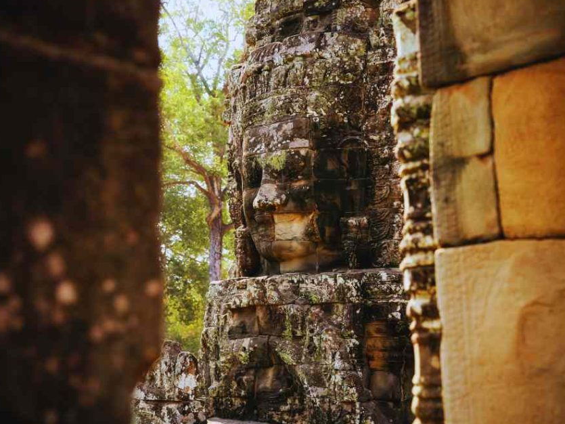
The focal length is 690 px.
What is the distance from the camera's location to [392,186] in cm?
783

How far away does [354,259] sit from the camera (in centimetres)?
772

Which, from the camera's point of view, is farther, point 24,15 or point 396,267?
point 396,267

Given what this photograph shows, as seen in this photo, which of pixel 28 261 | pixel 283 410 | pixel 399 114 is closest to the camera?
pixel 28 261

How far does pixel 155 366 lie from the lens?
5.78m

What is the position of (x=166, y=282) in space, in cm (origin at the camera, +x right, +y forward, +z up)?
(-322, 1917, -195)

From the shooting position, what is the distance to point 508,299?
2545 mm

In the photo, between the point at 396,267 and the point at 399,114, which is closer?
the point at 399,114

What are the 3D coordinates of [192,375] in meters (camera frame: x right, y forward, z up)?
(-0.75, 5.74, -1.36)

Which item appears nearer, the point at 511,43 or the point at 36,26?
the point at 36,26

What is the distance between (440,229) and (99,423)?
1942 millimetres

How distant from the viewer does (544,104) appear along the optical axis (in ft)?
8.46

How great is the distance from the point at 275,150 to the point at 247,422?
2.97m

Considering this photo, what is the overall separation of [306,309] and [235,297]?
1.00 m

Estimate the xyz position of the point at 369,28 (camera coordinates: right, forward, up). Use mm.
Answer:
(1038, 8218, 2187)

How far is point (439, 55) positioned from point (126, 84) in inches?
75.5

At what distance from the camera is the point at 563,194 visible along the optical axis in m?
2.53

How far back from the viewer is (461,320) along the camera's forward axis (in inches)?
105

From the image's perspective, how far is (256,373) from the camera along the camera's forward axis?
7461 millimetres

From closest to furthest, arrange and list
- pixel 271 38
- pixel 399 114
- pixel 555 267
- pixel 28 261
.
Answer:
pixel 28 261, pixel 555 267, pixel 399 114, pixel 271 38

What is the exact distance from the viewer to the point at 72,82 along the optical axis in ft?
3.58

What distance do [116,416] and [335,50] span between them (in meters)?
7.39

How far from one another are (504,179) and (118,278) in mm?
1888
